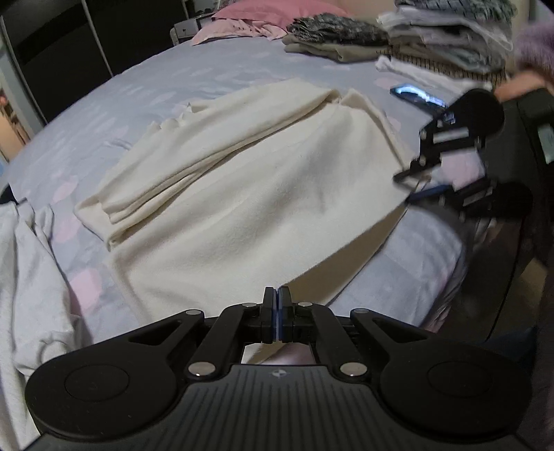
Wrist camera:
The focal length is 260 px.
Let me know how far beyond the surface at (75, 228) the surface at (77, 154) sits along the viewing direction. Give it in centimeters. 17.0 cm
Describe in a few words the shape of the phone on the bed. A flat rectangle
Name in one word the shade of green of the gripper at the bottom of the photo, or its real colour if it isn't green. Black
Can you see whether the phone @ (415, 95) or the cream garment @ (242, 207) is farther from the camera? The phone
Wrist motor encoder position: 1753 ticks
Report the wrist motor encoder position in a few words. 1753 ticks
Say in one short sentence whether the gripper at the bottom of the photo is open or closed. The gripper is closed.
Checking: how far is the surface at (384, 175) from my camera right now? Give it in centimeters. 29.0 cm
